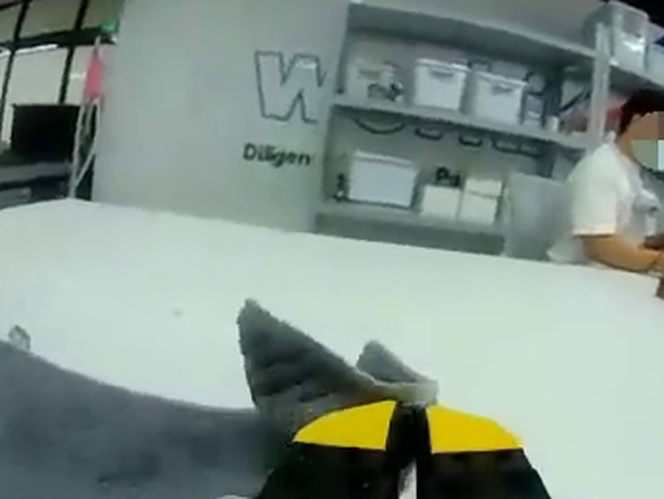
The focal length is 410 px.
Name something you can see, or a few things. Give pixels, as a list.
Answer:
- towel (10, 423)

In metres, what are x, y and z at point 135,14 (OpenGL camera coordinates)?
(-1.501, 1.627, -2.335)

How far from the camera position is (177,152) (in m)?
2.62

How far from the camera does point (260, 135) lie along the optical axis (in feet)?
8.63

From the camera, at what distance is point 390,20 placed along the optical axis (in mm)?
2052

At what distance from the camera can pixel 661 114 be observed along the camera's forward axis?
3.254 ft

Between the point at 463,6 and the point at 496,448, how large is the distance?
2984 mm

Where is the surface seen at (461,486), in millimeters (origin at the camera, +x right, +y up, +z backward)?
(25, -50, -72)

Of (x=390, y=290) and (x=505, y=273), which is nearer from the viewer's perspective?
(x=390, y=290)

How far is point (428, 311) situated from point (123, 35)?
2939mm

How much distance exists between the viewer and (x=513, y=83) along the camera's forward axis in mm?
1871

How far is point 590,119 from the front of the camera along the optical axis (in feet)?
6.06

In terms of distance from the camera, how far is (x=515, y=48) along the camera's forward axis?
2105mm

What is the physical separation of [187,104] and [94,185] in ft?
3.01

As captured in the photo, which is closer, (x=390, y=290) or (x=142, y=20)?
(x=390, y=290)

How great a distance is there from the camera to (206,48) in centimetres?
246.7

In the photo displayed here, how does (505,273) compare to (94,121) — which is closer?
(505,273)

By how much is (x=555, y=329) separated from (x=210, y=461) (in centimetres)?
49.5
